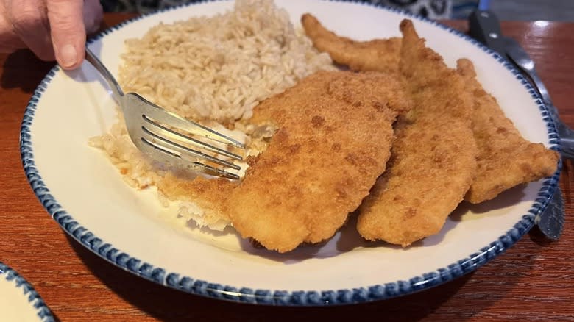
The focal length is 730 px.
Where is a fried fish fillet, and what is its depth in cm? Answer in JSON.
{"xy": [310, 159], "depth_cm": 36.8}
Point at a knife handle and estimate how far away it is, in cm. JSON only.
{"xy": [487, 30], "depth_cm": 51.9}
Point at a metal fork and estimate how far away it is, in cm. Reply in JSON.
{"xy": [169, 132], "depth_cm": 40.1}
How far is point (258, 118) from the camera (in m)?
0.42
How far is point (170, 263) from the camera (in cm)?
33.1
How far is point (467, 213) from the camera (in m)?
0.37
